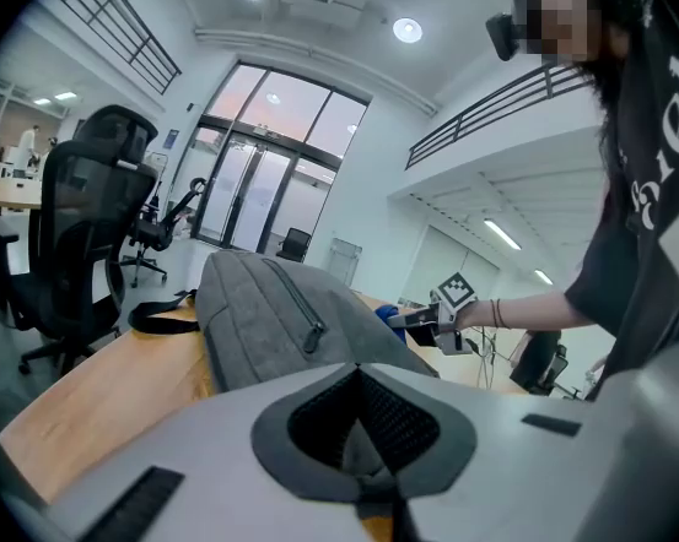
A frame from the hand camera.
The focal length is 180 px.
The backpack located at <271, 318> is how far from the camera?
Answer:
18.2 centimeters
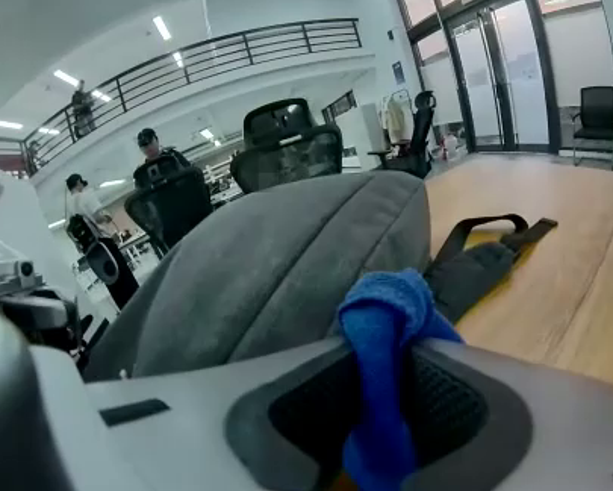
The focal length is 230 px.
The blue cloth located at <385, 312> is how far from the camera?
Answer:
9.5 centimeters
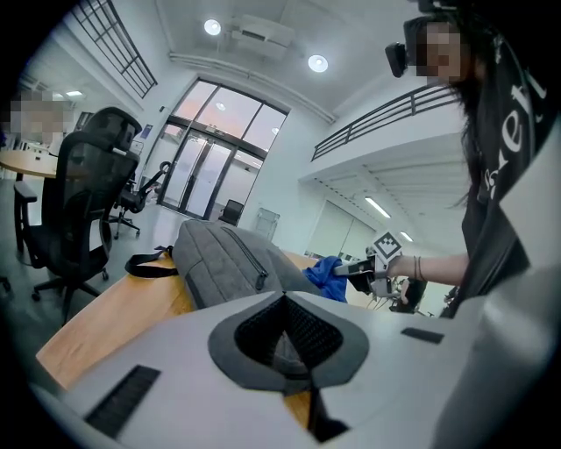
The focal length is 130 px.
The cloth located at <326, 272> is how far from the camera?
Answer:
34.8 centimeters
